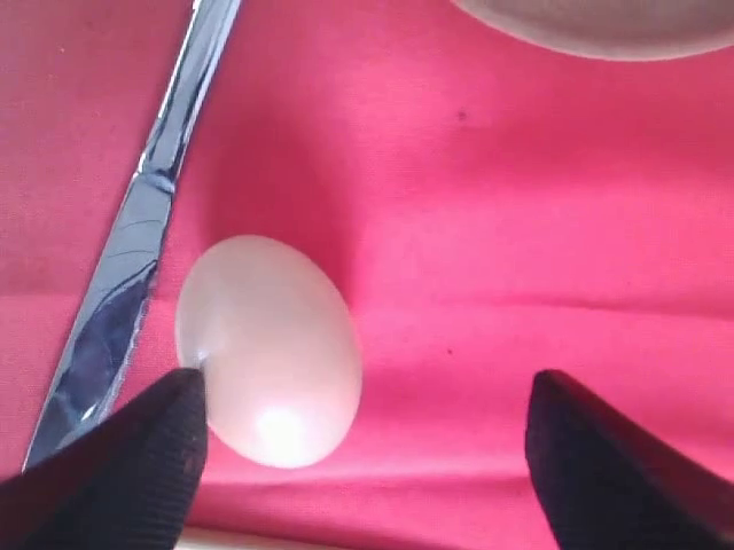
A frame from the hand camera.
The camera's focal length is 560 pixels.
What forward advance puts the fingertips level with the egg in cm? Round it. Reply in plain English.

The egg: 1 centimeter.

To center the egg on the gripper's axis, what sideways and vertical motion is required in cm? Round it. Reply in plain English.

Roughly 2 centimeters to the left and 1 centimeter up.

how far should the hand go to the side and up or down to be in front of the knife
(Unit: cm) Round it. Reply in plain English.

The move is 6 centimeters to the left and 2 centimeters up.

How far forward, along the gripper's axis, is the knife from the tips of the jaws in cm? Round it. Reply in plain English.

Approx. 4 centimeters.

